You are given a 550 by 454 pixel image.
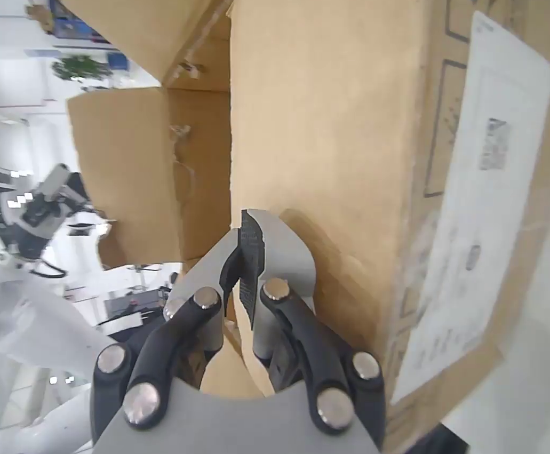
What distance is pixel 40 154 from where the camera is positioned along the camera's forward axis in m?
5.434

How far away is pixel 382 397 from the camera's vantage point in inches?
2.56

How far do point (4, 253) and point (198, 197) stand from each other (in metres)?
0.282

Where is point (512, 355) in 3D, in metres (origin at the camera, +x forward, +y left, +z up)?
(0.182, -0.169, -0.091)

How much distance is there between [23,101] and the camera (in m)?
4.844

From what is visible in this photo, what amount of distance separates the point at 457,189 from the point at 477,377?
5.60 inches

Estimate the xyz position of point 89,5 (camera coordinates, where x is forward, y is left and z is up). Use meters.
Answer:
(0.190, 0.157, 0.191)

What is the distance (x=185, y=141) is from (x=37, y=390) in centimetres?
714.2

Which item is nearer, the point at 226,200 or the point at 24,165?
the point at 226,200

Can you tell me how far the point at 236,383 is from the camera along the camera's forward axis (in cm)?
19.2

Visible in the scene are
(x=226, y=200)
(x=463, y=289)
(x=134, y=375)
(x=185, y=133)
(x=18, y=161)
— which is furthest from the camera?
(x=18, y=161)

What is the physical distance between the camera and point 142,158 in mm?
299

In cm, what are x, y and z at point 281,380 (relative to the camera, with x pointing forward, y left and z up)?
(8.1, -0.2, -5.0)

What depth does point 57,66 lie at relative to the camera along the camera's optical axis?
423.1 cm

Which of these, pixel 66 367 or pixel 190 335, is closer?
pixel 190 335

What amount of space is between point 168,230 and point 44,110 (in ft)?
24.547

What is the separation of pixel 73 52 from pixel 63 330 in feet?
19.699

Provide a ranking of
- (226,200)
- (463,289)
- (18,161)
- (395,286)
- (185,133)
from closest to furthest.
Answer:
(395,286), (463,289), (185,133), (226,200), (18,161)

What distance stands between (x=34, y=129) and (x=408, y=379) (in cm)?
806.5

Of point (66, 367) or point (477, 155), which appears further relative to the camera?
point (66, 367)

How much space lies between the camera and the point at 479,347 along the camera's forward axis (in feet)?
0.458

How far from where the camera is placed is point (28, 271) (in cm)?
32.5

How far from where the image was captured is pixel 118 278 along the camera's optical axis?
5166 millimetres
